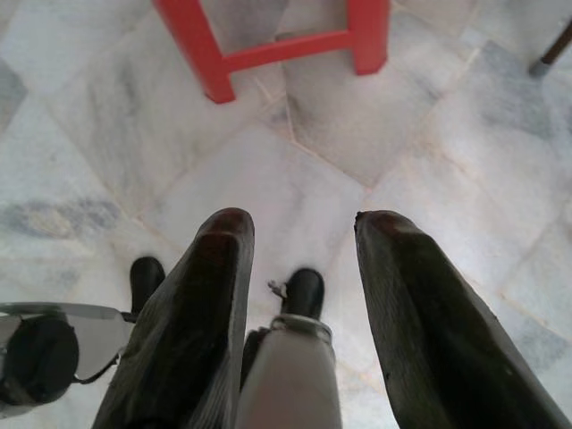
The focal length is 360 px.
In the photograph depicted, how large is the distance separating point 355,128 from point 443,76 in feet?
0.59

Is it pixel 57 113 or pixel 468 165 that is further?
pixel 57 113

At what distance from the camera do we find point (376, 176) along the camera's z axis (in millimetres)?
642

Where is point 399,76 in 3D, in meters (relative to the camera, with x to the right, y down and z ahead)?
(0.204, -0.244, 0.644)

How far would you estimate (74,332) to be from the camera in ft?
1.25

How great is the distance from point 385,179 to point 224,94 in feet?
1.07

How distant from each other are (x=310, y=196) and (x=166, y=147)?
295 millimetres

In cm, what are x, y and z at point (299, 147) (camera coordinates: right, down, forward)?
(2.6, -11.8, 66.3)

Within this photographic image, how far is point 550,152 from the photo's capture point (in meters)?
0.61

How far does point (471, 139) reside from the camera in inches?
24.59

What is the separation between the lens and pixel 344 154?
0.65m

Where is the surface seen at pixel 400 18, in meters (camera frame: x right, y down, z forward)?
(0.209, -0.352, 0.648)

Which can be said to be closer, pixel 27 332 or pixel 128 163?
pixel 27 332

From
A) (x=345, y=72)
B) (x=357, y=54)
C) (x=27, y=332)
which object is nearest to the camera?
(x=27, y=332)

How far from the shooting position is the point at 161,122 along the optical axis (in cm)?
70.1

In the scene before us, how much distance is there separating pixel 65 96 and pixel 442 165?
2.477ft

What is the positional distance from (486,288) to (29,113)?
0.96m

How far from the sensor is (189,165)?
689 mm

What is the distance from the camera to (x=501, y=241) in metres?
0.61

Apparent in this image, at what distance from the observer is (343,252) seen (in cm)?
64.4

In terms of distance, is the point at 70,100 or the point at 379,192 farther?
the point at 70,100

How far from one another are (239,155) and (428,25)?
1.362 feet

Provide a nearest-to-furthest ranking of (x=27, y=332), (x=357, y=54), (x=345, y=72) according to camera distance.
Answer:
1. (x=27, y=332)
2. (x=357, y=54)
3. (x=345, y=72)
